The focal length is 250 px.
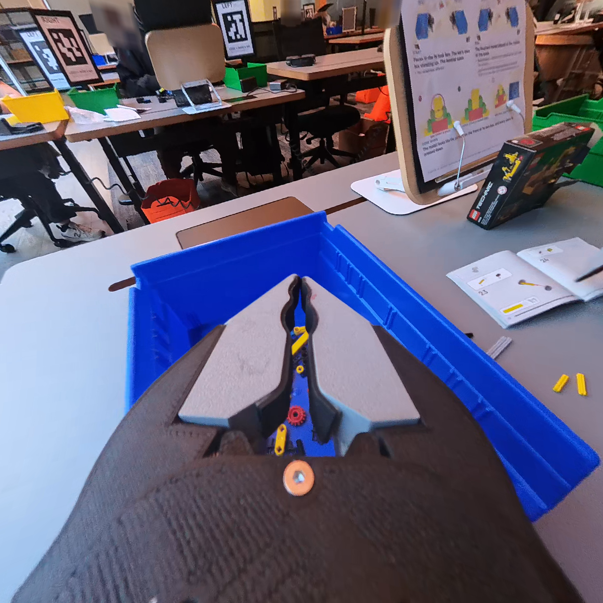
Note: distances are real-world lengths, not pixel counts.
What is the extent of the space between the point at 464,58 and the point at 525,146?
0.154 metres

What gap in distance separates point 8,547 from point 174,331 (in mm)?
189

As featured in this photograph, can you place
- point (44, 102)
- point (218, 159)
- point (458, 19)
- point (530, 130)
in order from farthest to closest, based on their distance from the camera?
1. point (218, 159)
2. point (44, 102)
3. point (530, 130)
4. point (458, 19)

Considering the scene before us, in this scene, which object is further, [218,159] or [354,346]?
[218,159]

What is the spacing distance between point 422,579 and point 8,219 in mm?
3354

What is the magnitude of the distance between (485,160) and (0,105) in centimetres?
219.1

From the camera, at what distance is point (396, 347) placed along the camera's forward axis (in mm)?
85

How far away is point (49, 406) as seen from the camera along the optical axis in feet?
0.854

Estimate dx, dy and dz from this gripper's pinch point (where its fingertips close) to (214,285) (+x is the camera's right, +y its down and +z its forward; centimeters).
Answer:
(-10.0, -0.4, 14.0)

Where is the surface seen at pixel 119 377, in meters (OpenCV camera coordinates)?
(-0.200, 0.084, 0.278)

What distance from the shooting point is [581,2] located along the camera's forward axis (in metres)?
2.245

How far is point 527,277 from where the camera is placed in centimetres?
31.0

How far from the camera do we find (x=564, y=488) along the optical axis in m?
0.135

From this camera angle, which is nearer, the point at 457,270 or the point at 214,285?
the point at 214,285

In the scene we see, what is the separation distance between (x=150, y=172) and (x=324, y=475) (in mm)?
3337

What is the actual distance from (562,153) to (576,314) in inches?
9.89

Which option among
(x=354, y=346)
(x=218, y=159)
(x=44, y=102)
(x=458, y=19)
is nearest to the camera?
(x=354, y=346)

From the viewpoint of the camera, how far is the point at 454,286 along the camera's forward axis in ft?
1.125

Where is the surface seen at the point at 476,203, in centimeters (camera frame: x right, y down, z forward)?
(29.2, -16.3, 42.2)

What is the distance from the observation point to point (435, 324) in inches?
7.33

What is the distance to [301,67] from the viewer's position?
5.252 feet

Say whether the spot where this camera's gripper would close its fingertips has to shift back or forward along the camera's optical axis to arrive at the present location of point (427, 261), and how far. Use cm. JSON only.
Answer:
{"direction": "forward", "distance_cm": 23.0}

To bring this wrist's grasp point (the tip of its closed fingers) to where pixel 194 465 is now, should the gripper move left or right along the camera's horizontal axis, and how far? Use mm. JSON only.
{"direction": "left", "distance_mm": 22}

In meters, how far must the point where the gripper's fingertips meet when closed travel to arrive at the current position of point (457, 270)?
0.305

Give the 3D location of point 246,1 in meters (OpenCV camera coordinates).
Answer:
(-0.383, -2.077, 1.749)

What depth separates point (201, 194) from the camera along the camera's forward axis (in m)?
2.226

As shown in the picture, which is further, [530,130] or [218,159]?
[218,159]
